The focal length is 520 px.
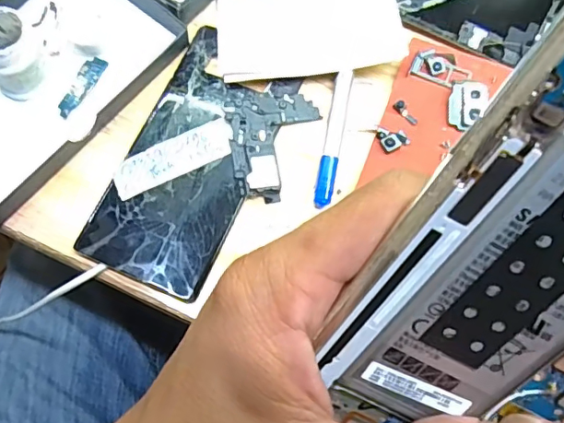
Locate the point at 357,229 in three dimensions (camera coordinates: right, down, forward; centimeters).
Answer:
(1.8, 0.5, 12.7)

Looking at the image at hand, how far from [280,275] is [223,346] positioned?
2.3 centimetres

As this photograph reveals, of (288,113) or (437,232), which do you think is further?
(288,113)

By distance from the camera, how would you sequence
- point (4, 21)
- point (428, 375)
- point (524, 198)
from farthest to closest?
point (4, 21) > point (428, 375) > point (524, 198)

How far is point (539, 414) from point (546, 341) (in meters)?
0.028

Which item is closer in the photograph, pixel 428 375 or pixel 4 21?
pixel 428 375

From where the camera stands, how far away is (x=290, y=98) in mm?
303

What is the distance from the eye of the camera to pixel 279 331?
0.129 metres

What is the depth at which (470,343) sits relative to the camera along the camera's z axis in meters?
0.134

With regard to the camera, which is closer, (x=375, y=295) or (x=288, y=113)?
(x=375, y=295)

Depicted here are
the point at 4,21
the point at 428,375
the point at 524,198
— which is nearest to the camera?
the point at 524,198

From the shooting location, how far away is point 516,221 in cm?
11.6

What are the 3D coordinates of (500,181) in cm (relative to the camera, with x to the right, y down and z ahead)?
(4.5, -0.6, 11.2)

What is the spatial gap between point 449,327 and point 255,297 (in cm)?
4.9

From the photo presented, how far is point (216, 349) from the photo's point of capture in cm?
13.1

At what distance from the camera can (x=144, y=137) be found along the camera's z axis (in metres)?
0.291

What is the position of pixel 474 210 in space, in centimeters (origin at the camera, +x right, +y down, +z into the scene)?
(4.1, 0.0, 11.6)

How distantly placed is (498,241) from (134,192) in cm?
20.4

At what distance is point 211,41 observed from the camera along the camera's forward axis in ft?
1.034

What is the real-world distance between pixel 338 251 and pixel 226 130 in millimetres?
178

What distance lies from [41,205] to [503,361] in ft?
0.796

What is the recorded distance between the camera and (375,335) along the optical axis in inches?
5.38

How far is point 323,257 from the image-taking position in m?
0.129
